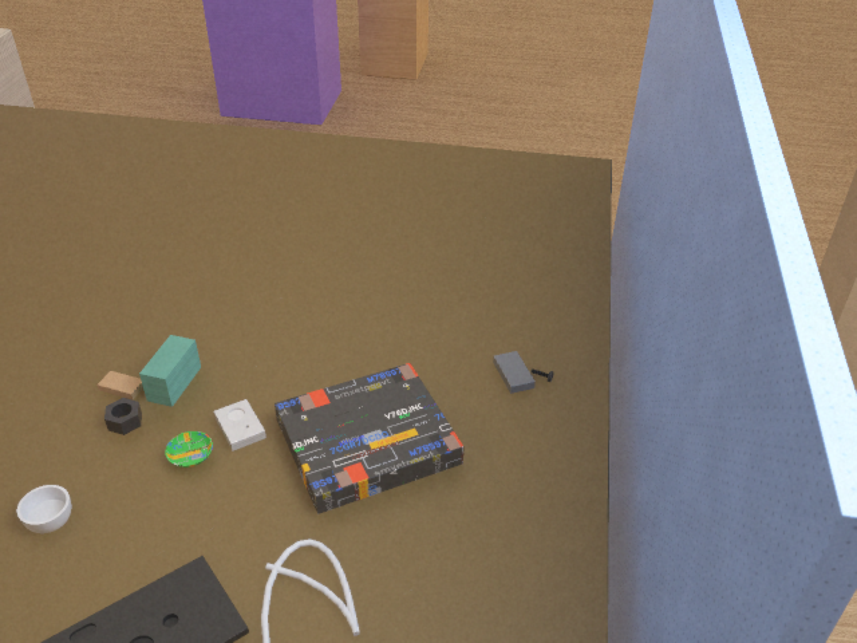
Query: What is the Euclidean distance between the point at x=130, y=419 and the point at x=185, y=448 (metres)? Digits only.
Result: 0.077
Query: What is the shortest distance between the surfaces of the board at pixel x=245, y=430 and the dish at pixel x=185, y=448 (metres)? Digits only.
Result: 0.018
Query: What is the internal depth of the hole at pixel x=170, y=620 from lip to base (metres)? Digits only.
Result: 0.007
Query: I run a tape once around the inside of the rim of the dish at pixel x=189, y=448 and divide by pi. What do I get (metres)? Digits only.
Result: 0.051
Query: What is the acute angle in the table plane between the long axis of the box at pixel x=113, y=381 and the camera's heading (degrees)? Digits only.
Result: 71
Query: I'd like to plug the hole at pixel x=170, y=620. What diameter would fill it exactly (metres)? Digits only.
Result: 0.015
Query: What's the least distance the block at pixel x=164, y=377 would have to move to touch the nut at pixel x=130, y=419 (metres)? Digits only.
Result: 0.020
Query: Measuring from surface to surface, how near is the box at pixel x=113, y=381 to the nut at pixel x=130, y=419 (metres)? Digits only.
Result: 0.016
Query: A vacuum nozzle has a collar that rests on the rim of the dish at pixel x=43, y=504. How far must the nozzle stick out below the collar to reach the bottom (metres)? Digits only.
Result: 0.018
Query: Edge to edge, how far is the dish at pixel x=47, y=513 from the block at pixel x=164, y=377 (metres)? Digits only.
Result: 0.162
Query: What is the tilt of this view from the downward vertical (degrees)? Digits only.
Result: 50
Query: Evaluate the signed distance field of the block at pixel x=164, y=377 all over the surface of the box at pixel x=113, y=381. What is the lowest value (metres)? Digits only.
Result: 0.016
